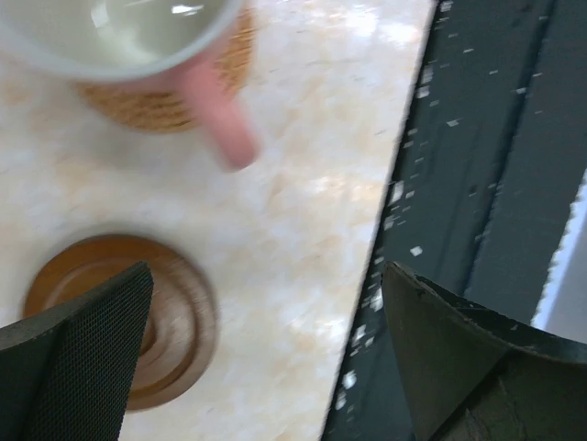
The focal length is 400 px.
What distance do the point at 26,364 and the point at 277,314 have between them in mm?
185

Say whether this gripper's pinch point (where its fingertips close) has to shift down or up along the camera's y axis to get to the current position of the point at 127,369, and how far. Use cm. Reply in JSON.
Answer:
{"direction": "down", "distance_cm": 2.7}

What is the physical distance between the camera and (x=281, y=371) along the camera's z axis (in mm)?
255

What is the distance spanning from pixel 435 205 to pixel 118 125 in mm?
187

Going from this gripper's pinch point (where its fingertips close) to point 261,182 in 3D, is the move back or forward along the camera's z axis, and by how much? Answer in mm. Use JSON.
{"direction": "forward", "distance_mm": 76}

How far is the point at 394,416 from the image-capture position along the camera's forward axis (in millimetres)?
275

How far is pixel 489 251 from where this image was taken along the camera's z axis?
254 millimetres

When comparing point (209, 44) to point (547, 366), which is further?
point (209, 44)

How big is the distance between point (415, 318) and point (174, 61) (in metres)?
0.099

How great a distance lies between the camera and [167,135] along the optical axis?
210mm

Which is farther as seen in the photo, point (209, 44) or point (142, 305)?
point (142, 305)

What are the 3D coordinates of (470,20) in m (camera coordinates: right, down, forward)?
(0.097, -0.110, 0.224)

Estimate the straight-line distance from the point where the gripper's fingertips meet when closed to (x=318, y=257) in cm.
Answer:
9.6

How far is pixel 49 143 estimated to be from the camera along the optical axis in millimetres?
200

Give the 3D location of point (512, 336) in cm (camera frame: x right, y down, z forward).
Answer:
(4.4, 2.4, 8.3)

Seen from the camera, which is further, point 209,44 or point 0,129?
point 0,129

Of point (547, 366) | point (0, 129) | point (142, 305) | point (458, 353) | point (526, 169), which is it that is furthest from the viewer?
point (526, 169)

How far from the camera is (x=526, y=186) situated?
248 mm

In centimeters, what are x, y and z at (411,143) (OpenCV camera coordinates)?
(6.8, -4.4, 23.4)

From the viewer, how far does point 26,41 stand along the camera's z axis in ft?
0.311

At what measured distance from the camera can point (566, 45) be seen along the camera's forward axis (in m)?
0.233

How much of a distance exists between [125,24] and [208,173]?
3.36 inches

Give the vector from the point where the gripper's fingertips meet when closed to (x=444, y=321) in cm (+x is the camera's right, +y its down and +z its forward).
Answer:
(4.8, 0.6, -4.8)

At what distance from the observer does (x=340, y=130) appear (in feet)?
0.744

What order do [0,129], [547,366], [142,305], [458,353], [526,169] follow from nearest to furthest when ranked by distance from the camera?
[547,366]
[458,353]
[142,305]
[0,129]
[526,169]

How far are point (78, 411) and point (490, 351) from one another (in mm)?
91

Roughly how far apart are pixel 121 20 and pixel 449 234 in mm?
220
